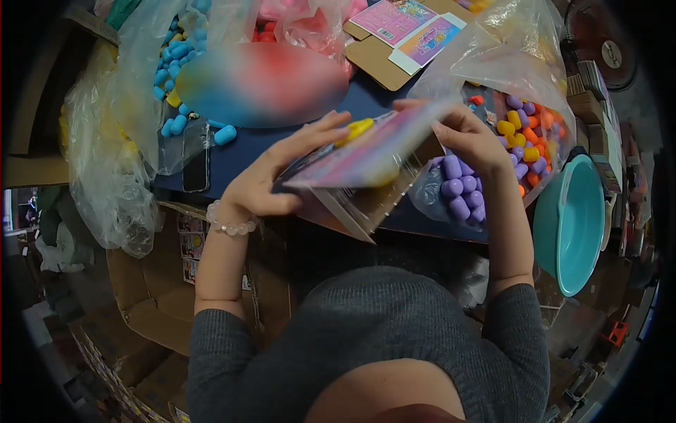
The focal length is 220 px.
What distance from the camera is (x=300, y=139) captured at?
0.21 meters

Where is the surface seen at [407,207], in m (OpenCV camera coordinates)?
(0.128, 0.006, 0.382)

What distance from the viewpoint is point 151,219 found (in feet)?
1.26

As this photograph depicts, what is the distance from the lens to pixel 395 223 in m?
0.39

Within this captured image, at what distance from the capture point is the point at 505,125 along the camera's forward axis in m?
0.35

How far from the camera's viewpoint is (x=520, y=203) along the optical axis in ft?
0.72

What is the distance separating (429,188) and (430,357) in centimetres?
29.5

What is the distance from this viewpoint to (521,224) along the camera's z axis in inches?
8.77

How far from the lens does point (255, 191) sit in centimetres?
21.1

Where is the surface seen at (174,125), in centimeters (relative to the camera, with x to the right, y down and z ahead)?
(-37.2, -18.0, 37.2)

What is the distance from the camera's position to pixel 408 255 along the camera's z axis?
1.458 ft

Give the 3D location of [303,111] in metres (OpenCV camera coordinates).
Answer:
(-0.061, -0.172, 0.379)

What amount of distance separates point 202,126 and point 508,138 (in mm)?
667

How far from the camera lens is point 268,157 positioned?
0.717 feet

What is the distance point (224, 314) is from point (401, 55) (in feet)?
1.77

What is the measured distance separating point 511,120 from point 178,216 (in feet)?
4.25
